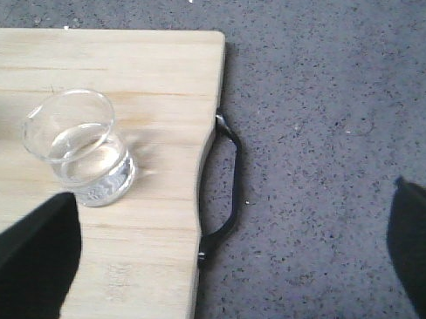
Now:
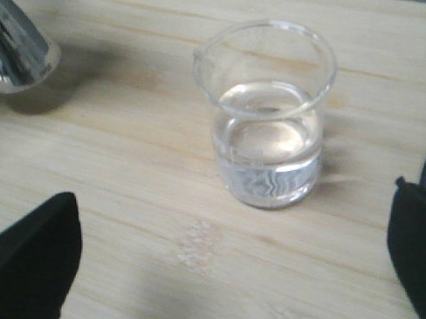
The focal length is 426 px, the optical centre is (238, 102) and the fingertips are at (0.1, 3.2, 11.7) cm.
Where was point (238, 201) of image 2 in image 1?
[84, 206]
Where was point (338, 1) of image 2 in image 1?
[146, 38]
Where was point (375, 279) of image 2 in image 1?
[171, 230]
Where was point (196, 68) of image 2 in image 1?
[24, 132]
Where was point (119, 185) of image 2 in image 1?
out of view
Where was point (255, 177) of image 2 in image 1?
[89, 189]
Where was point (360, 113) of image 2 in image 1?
[162, 125]
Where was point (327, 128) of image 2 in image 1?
[140, 140]
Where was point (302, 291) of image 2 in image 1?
[126, 250]
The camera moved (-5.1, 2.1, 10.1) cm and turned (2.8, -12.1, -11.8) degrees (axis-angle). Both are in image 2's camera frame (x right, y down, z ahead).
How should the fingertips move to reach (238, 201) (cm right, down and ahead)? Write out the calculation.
Same point in image 1: (84, 206)
Lens distortion: small
Corrected for the turn = (84, 206) rotated by (-2.8, 12.1, 11.8) degrees = (159, 198)
Shift in x = 159 - 238 = -79 px
Pixels from centre = 159 - 238 = -79 px
Depth = (focal length * move right - pixels from centre * move ahead) / shift = (426 * (-5.1) - (-79) * 10.1) / (-79) = (-2172.6 - (-797.9)) / (-79) = -1374.7 / (-79) = 17.4 cm
Right of the camera = (x - centre x) * depth / focal length = (238 - 238) * 17.4 / 426 = 0.0 cm
Down from the camera = (y - centre y) * depth / focal length = (201 - 102) * 17.4 / 426 = 4.0 cm
Offset = (right, down, depth) - fingertips = (0.0, 4.0, 17.4) - (0.1, 3.2, 11.7) = (-0.1, 0.8, 5.7) cm
Between the fingers? no
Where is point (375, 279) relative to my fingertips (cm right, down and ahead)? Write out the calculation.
Same point in image 1: (171, 230)
Lens distortion: small
Corrected for the turn = (171, 230) rotated by (-2.8, 12.1, 11.8) degrees = (234, 243)
Shift in x = 234 - 375 = -141 px
Pixels from centre = 234 - 238 = -4 px
Depth = (focal length * move right - pixels from centre * move ahead) / shift = (426 * (-5.1) - (-4) * 10.1) / (-141) = (-2172.6 - (-40.4)) / (-141) = -2132.2 / (-141) = 15.1 cm
Right of the camera = (x - centre x) * depth / focal length = (375 - 238) * 15.1 / 426 = 4.9 cm
Down from the camera = (y - centre y) * depth / focal length = (279 - 102) * 15.1 / 426 = 6.3 cm
Offset = (right, down, depth) - fingertips = (4.9, 6.3, 15.1) - (0.1, 3.2, 11.7) = (4.8, 3.1, 3.4) cm
Between the fingers? no
